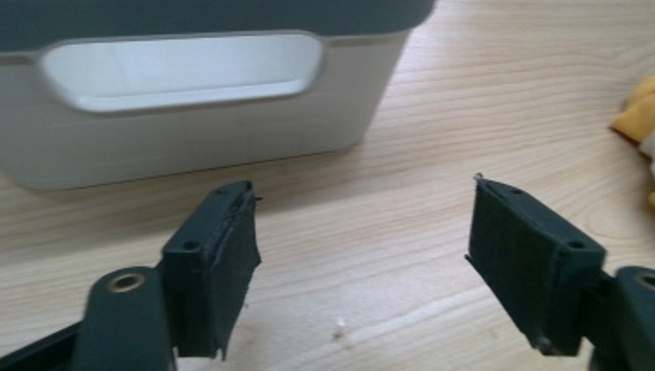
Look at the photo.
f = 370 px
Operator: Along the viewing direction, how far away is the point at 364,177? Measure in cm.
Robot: 19.0 centimeters
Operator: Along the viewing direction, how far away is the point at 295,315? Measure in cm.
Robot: 14.4 centimeters
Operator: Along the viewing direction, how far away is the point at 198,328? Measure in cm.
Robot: 7.0 centimeters
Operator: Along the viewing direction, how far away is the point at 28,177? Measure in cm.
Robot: 14.7 centimeters
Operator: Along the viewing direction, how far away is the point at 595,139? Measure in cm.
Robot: 23.7 centimeters
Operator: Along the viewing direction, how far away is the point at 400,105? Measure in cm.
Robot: 22.6 centimeters
